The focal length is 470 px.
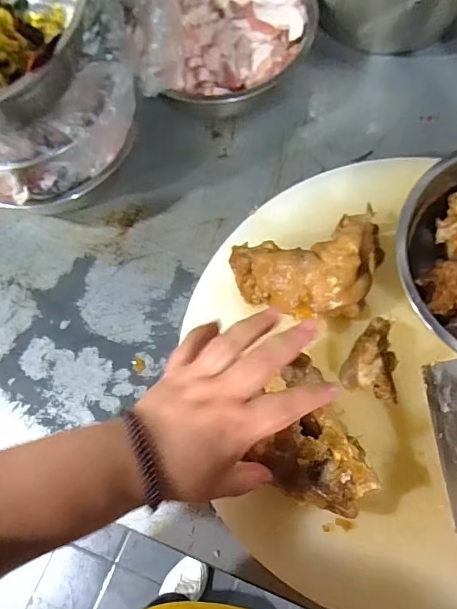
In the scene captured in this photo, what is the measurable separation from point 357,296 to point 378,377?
7.0cm

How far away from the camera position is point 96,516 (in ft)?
0.779

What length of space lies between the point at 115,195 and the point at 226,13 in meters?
0.208

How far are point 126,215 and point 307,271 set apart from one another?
0.229m

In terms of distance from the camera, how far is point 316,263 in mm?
405

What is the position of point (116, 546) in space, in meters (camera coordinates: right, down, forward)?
(-0.281, 0.603, 1.064)

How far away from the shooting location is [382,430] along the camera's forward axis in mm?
387

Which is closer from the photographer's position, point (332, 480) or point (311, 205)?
point (332, 480)

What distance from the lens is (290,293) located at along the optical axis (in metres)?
0.410

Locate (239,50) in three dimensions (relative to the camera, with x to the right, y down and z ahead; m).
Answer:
(0.010, -0.233, 0.551)

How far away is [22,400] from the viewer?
1.476 ft

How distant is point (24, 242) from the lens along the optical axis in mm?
525

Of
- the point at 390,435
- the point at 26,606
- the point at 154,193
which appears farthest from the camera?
the point at 26,606

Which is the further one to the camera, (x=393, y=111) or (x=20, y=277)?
(x=393, y=111)

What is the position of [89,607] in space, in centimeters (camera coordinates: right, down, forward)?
(-34.2, 73.4, 99.8)

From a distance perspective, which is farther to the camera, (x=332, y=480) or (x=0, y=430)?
(x=0, y=430)

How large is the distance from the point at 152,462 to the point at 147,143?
16.52 inches

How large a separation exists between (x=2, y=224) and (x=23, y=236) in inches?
0.99

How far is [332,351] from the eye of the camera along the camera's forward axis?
0.420 metres

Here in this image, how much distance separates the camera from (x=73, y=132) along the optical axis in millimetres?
451

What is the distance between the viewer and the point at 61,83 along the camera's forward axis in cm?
45.7

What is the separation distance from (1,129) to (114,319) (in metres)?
0.181

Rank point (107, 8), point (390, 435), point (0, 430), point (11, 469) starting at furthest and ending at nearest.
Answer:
point (107, 8) > point (0, 430) > point (390, 435) > point (11, 469)
